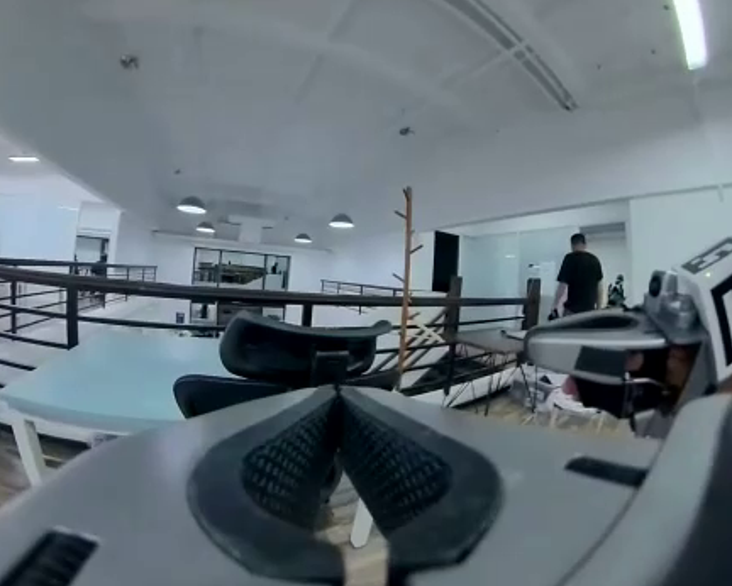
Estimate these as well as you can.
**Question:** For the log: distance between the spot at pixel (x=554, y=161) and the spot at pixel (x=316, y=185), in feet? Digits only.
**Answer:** 15

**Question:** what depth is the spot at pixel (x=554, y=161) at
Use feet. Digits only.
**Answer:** 9

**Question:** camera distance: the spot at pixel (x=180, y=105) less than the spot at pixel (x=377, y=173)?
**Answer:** yes

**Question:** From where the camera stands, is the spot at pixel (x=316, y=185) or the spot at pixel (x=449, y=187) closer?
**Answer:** spot at pixel (x=449, y=187)

